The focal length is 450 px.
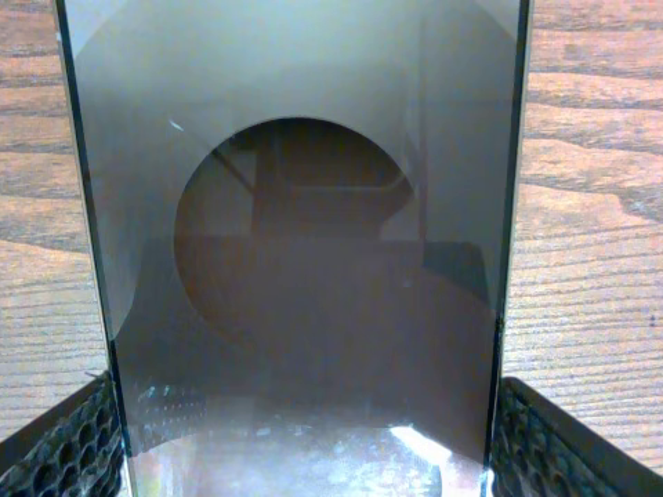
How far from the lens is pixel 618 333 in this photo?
0.17 m

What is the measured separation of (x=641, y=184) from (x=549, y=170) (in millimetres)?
33

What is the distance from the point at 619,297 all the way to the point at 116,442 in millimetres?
166

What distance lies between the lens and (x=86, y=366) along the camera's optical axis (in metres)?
0.15

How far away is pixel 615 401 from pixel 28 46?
235 millimetres

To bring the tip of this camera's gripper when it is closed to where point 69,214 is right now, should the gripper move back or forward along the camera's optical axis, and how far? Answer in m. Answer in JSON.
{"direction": "forward", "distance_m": 0.045}

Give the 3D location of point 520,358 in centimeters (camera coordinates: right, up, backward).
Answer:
(6.7, -4.0, -16.6)

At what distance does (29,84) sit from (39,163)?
0.079ft

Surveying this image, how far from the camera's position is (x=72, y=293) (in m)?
0.14

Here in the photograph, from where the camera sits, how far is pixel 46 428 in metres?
0.07

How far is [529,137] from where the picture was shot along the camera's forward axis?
15.0 cm

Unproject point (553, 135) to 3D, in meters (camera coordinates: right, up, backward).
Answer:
(0.072, 0.037, -0.151)

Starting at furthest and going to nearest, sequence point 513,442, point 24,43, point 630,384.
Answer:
point 630,384 → point 24,43 → point 513,442

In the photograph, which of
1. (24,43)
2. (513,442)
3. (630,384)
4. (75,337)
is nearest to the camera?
(513,442)

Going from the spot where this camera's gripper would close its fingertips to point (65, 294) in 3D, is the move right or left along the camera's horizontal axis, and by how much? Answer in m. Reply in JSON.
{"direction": "left", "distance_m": 0.082}

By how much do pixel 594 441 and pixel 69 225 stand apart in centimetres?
14.9

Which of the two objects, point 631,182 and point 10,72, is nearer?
point 10,72

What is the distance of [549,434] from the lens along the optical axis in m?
0.08

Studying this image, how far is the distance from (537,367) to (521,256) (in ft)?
0.14

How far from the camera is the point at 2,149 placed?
134 millimetres

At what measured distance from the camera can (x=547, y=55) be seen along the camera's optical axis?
0.14 metres

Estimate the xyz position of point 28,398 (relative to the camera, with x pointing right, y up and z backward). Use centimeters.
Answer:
(-10.9, -5.4, -15.2)

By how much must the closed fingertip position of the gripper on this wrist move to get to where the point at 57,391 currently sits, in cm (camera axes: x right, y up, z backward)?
(-9.0, -1.7, -5.7)

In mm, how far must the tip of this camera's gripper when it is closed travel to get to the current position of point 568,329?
116

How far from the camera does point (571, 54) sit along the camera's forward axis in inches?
5.74

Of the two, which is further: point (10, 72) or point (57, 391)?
point (57, 391)
